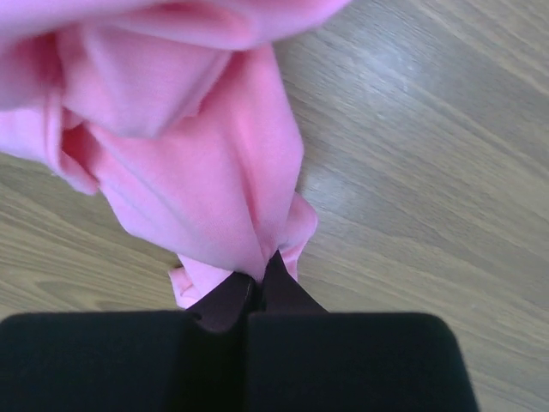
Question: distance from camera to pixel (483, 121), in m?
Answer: roughly 0.156 m

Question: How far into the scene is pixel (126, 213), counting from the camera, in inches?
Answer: roughly 6.0 in

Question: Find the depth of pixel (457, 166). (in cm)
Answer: roughly 16.7 cm

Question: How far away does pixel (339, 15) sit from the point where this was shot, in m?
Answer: roughly 0.134 m

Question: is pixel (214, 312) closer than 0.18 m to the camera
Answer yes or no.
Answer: yes

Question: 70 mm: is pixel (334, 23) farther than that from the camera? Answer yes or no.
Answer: yes

